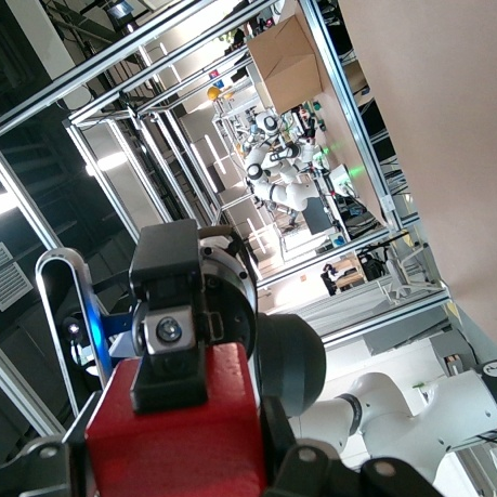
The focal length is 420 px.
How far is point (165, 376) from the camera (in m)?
0.125
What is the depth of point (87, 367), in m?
0.220
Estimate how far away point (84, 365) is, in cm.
22.0
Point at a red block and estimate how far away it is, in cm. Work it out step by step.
Position in the image: (190, 462)
Opposite edges: (89, 454), (258, 427)
Apparent size = √((258 − 89)² + (454 − 427)²) = 171 px
Physical size ≈ 4.8 cm
Depth = focal length × physical size ÷ apparent size = 420 × 4.8 ÷ 171 = 11.8 cm
